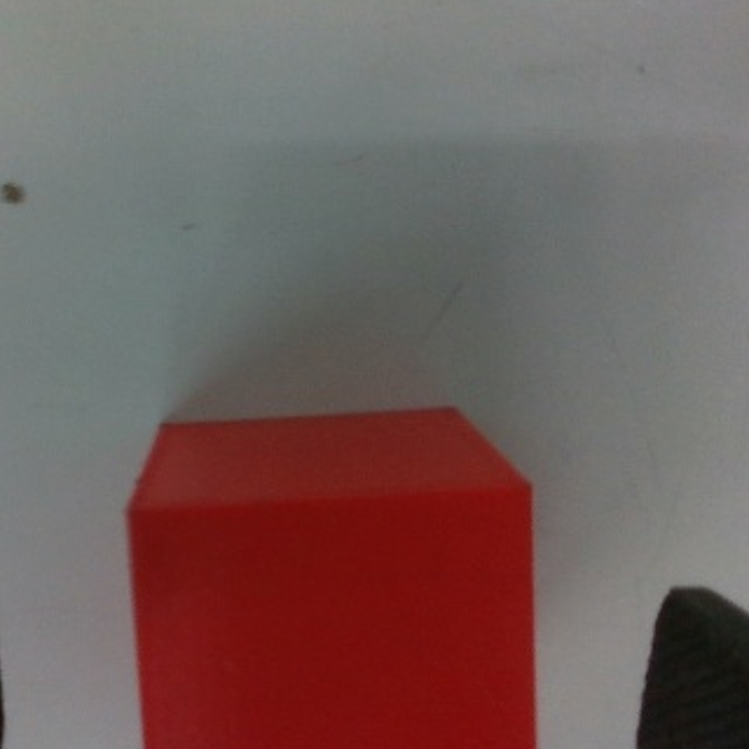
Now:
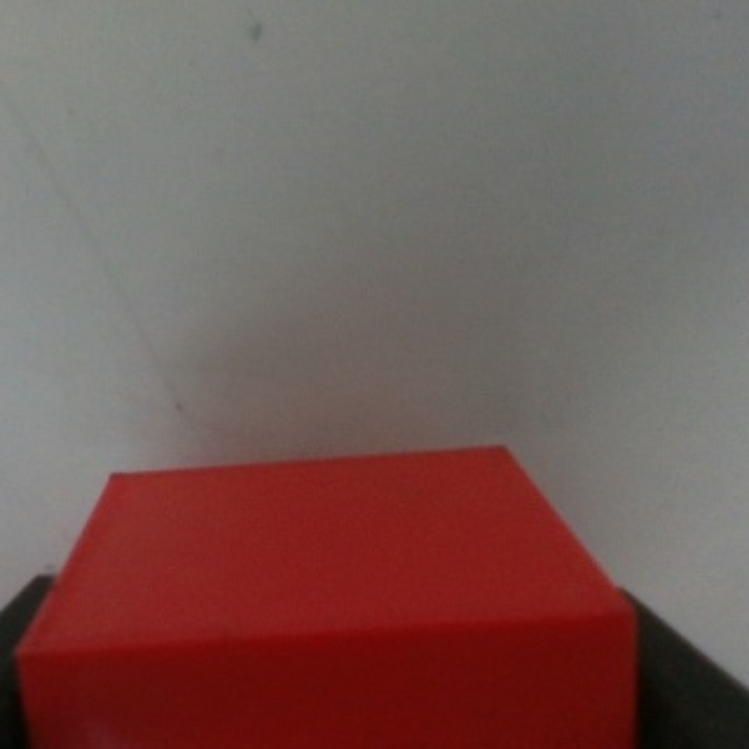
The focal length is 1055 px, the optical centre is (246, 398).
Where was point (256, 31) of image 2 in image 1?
out of view
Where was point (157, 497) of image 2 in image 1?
moved
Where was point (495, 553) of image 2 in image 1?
on the gripper
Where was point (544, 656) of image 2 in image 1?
moved
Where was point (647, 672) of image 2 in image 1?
on the gripper
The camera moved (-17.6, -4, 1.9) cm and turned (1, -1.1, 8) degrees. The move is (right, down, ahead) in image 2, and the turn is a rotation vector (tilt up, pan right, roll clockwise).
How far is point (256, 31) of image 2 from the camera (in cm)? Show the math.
Same point in image 1: out of view, so can't triangulate
Depth: about 13.2 cm
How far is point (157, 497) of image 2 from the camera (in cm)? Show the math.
Same point in image 1: it moved, so can't triangulate
Depth: about 12.7 cm
